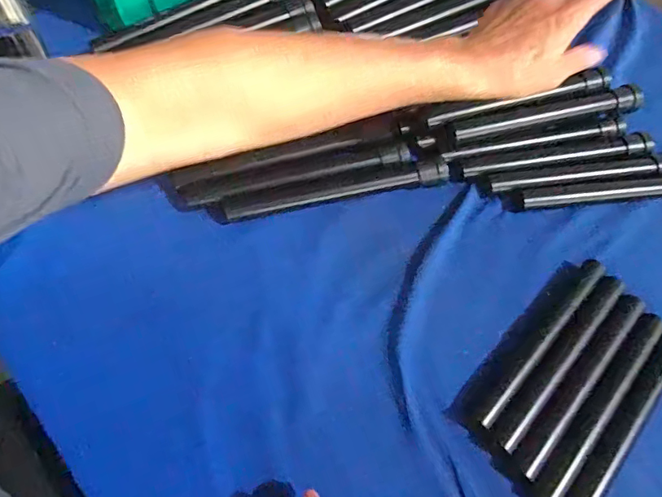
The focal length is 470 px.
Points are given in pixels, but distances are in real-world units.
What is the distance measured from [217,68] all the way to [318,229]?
0.227m

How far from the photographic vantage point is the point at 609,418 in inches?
15.92

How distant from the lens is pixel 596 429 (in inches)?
15.74

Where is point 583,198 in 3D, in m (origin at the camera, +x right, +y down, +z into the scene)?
(0.288, -0.057, 0.525)

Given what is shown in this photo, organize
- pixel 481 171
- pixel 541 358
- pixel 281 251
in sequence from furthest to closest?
1. pixel 481 171
2. pixel 281 251
3. pixel 541 358

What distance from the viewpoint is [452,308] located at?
468mm

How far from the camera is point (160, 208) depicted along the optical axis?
1.593ft

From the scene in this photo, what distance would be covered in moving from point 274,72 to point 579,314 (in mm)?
355

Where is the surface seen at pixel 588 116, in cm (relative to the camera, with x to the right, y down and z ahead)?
(31.8, -16.3, 56.9)

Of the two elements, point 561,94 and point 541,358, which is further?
point 561,94

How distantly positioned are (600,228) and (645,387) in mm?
185

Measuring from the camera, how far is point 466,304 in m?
0.471

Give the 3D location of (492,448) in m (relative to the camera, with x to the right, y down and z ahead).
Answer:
(0.137, 0.170, 0.395)

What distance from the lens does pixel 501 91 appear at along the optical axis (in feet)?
1.309

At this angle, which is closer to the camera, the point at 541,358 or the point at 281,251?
the point at 541,358

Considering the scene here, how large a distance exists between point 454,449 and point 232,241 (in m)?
0.287

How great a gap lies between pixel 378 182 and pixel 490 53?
176 mm

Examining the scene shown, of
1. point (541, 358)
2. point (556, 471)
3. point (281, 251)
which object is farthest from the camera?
point (281, 251)

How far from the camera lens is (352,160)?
0.521 meters

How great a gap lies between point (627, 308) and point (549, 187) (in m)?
0.156

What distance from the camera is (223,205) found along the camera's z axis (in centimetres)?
49.6

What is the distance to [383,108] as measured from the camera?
1.289 feet
